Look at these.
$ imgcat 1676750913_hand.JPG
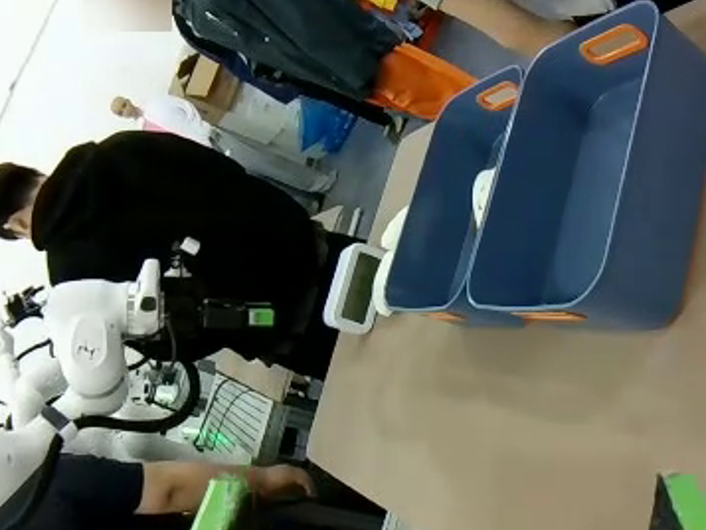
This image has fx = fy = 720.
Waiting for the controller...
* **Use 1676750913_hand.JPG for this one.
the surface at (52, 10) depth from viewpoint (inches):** 186
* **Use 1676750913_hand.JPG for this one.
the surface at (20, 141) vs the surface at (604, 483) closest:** surface at (604, 483)
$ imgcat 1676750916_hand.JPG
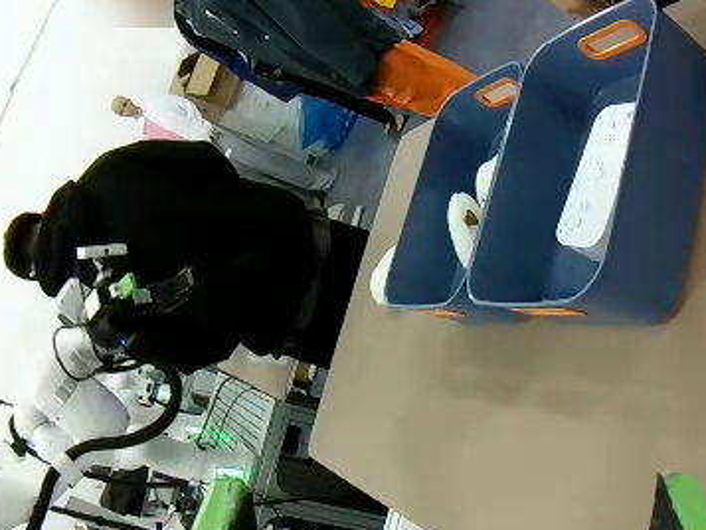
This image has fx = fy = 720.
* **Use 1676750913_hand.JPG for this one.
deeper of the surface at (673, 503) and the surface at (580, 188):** surface at (580, 188)
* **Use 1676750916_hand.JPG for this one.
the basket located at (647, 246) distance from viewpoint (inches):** 20
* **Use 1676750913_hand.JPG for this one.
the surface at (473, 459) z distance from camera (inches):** 28
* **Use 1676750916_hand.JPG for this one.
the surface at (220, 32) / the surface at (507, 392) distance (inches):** 71
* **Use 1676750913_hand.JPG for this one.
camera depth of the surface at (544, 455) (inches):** 24
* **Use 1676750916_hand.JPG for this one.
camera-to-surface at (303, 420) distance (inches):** 86
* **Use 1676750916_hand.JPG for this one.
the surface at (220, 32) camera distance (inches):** 85
